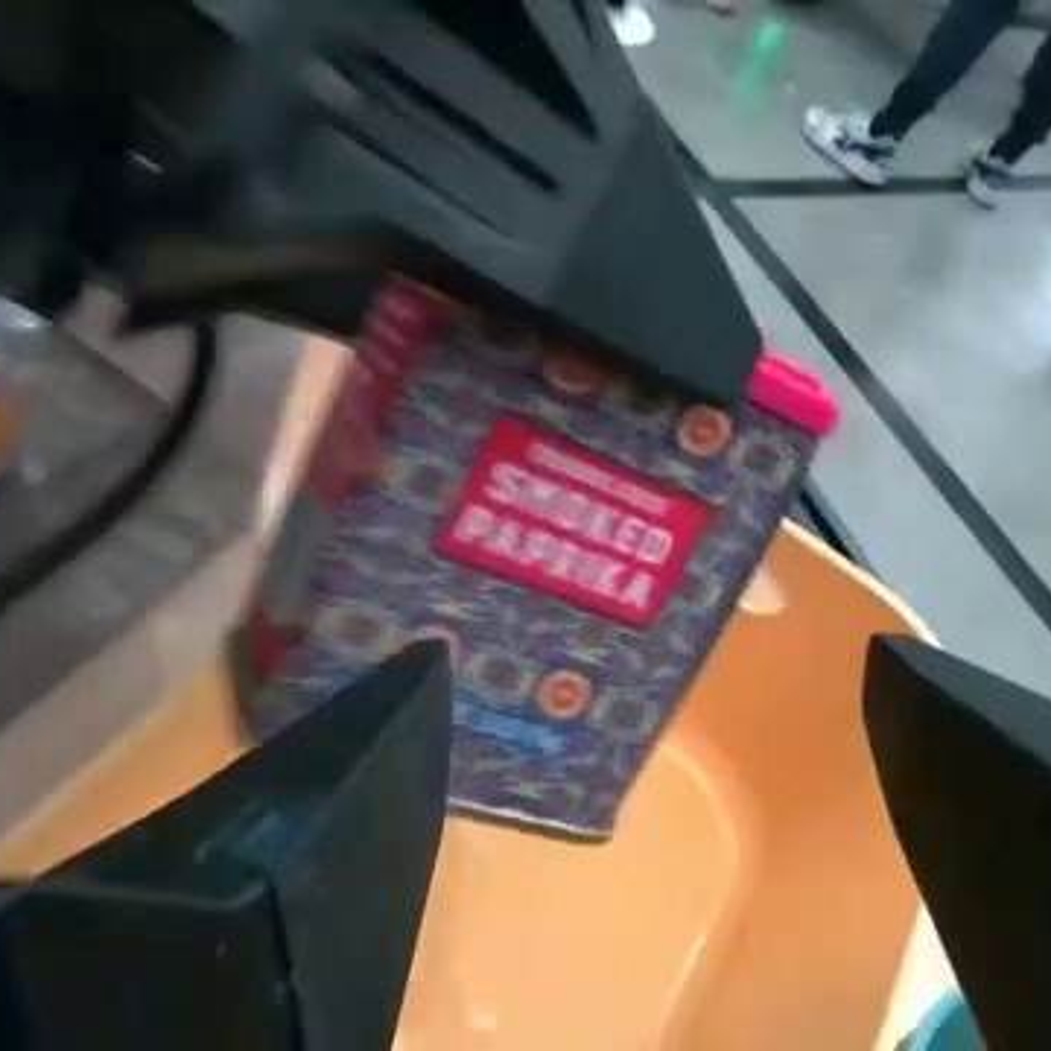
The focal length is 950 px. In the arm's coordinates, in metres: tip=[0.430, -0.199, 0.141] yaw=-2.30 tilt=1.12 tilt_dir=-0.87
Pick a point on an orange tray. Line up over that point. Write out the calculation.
Orange tray: pixel (742, 848)
Spot straight below the gripper: (551, 846)
Error right in the image ≈ 0.077 m
Error up in the image ≈ 0.045 m
Image right, in the arm's axes = (cos(yaw), sin(yaw)) = (cos(-2.30), sin(-2.30)) = (-0.666, -0.746)
Image up, in the arm's axes = (-sin(yaw), cos(yaw)) = (0.746, -0.666)
Move = error right × image right + error up × image up = 0.077 × (-0.666, -0.746) + 0.045 × (0.746, -0.666) = (-0.018, -0.087) m
Target = tip + move = (0.430, -0.199) + (-0.018, -0.087) = (0.412, -0.286) m
Distance to move = √((-0.018)² + (-0.087)²) = 0.089 m
Lined up before moving (within 0.02 m)? 0.089 ≥ 0.02, so no
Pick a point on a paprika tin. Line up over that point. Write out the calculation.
Paprika tin: pixel (541, 556)
Spot straight below the gripper: (551, 846)
Error right in the image ≈ -0.012 m
Error up in the image ≈ 0.024 m
Image right, in the arm's axes = (cos(yaw), sin(yaw)) = (cos(-2.30), sin(-2.30)) = (-0.666, -0.746)
Image up, in the arm's axes = (-sin(yaw), cos(yaw)) = (0.746, -0.666)
Move = error right × image right + error up × image up = -0.012 × (-0.666, -0.746) + 0.024 × (0.746, -0.666) = (0.026, -0.007) m
Target = tip + move = (0.430, -0.199) + (0.026, -0.007) = (0.456, -0.206) m
Distance to move = √(0.026² + (-0.007)²) = 0.027 m
Lined up before moving (within 0.02 m)? 0.027 ≥ 0.02, so no
